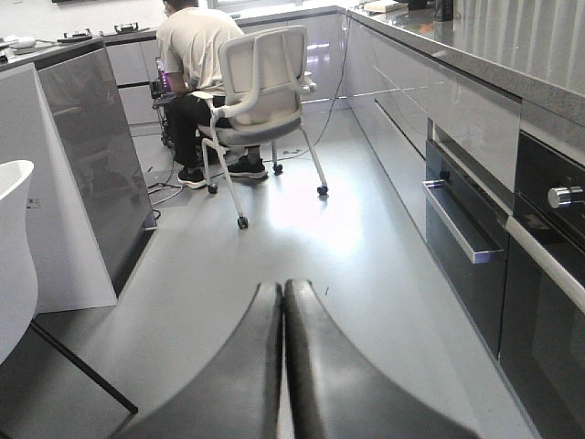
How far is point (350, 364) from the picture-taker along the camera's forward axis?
78 mm

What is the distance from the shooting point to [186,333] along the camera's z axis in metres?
1.517

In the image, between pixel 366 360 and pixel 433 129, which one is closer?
pixel 366 360

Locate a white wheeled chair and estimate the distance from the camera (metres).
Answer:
[260, 96], 2.067 metres

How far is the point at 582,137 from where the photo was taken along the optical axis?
0.632 m

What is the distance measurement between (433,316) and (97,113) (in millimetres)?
1453

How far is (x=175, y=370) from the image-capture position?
1.378 metres

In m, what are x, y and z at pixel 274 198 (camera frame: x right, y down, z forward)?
(-0.037, -0.009, 2.481)

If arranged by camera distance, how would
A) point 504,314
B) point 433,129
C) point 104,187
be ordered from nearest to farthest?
point 504,314 → point 433,129 → point 104,187

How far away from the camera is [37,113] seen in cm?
144.3

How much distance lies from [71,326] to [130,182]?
2.221 feet

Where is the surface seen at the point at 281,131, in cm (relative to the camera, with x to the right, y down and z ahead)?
(0.3, -34.1, 221.6)

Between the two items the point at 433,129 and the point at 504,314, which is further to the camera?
the point at 433,129

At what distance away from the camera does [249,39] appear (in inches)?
75.21

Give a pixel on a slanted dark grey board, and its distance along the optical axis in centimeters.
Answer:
[101, 165], 181.0 centimeters

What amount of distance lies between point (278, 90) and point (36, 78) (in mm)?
1016

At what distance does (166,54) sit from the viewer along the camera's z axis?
7.845 feet

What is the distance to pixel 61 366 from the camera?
1.522m

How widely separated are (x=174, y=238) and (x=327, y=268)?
86.6 cm
